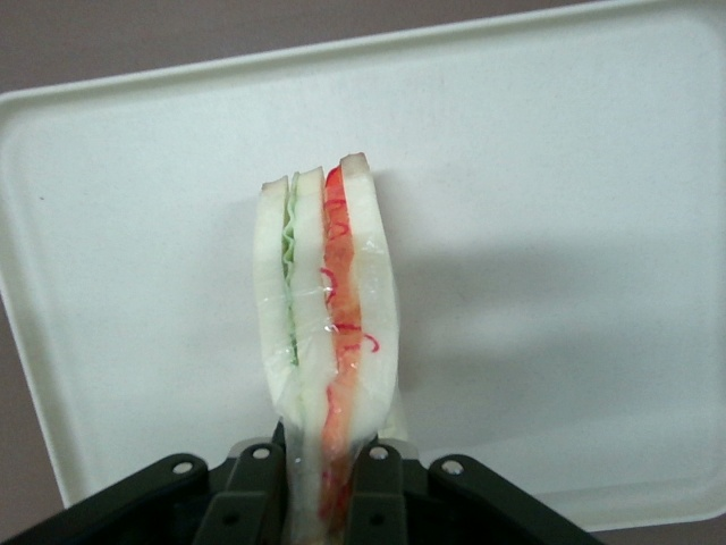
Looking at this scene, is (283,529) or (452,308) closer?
(283,529)

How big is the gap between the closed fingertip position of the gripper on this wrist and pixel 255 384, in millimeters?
90

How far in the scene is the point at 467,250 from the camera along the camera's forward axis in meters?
0.224

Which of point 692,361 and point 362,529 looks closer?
point 362,529

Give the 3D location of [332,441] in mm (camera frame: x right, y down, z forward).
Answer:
(-9, 45, 122)

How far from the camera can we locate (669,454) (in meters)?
0.244

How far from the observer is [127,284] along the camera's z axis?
23.1 cm

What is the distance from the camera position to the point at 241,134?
21.7 cm

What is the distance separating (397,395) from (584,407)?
0.362 ft

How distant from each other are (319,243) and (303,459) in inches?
2.74

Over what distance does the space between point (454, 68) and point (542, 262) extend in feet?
0.345

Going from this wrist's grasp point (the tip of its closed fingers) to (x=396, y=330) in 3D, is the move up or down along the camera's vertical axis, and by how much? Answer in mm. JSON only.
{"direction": "up", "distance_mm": 36}

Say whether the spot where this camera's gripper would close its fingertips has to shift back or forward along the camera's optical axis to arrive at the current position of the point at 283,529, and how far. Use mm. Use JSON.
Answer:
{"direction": "back", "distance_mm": 49}

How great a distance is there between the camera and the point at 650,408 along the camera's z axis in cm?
23.9

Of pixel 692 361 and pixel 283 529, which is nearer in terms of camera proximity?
pixel 283 529

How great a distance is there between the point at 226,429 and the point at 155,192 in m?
0.133

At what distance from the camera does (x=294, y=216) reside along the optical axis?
16.2 cm

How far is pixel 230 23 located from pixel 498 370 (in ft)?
0.724

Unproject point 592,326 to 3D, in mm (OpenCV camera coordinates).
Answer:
(119, 25, 231)

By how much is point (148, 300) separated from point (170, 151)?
7.8 centimetres

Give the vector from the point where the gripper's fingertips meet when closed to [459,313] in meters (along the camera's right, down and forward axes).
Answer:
(0.061, -0.034, 0.066)

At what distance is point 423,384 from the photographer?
9.30 inches

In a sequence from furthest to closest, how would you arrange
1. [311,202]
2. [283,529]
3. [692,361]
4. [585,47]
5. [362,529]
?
[692,361] > [585,47] > [311,202] > [283,529] > [362,529]

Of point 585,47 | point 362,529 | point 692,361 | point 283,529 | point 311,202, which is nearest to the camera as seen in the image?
point 362,529

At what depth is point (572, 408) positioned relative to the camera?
0.239 meters

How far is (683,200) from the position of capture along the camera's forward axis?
0.218 meters

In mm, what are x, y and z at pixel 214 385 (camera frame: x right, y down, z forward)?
(-83, 59, 241)
